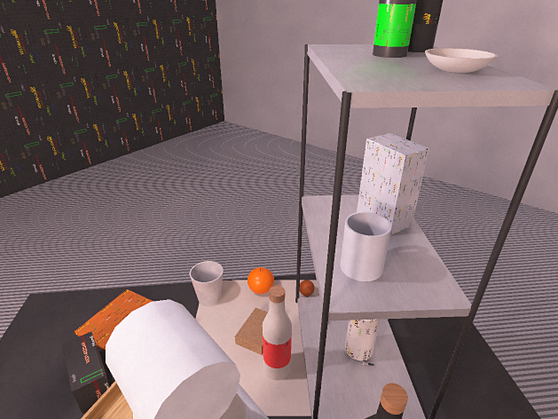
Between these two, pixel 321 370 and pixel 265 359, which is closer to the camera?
pixel 321 370

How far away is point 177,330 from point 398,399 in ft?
0.909

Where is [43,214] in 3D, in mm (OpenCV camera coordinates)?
(-1591, 33, 2480)

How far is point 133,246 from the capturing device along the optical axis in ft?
7.155

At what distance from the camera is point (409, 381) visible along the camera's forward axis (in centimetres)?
77.3

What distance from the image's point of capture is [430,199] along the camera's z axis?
2.674 meters

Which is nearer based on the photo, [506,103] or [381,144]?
[506,103]

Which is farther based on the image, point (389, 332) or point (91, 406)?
point (389, 332)

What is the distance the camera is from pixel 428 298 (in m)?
0.551

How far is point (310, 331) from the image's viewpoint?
0.883 m

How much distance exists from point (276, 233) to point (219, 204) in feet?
1.768

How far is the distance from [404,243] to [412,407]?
1.097 ft

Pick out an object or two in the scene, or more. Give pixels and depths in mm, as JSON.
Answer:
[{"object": "mug", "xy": [365, 249], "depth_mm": 550}, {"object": "bowl", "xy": [459, 62], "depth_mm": 424}, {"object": "box", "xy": [85, 370], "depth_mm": 728}]

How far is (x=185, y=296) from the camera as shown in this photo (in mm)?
1004

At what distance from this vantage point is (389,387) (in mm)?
456

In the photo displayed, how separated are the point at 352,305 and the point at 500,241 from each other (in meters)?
0.213

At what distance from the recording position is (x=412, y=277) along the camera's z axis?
1.938ft

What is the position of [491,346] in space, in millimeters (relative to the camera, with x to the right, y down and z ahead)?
(916, 590, 1585)
